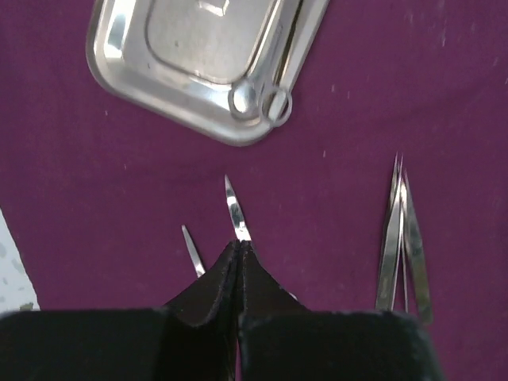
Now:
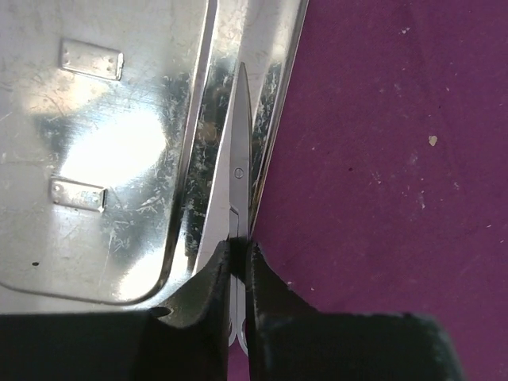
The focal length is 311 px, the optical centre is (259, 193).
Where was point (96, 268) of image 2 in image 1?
[211, 53]
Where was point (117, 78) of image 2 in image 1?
out of view
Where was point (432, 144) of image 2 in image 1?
out of view
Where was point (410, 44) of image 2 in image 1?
out of view
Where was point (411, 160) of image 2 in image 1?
[439, 4]
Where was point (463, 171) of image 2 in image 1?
[480, 17]
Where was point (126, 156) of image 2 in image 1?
out of view
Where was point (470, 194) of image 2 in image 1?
[484, 38]
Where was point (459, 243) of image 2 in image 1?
[470, 80]
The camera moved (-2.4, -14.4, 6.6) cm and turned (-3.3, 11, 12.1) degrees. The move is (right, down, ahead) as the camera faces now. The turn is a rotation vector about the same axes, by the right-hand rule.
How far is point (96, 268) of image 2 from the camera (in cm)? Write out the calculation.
Same point in image 1: (211, 53)
Lens distortion: small
Without the rotation = (211, 53) rotated by (3.3, -11, -12.1) degrees = (112, 43)
Shift in y = 43 - 268 = -225 px
Pixels from centre = 43 - 193 = -150 px
Depth = (focal length × move down - pixels from centre × move ahead) / shift = (311 × (-14.4) - (-150) × 6.6) / (-225) = (-4478.4 - (-990)) / (-225) = -3488.4 / (-225) = 15.5 cm
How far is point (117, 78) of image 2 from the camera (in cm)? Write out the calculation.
Same point in image 1: out of view, so can't triangulate
Estimated depth ≈ 13.1 cm
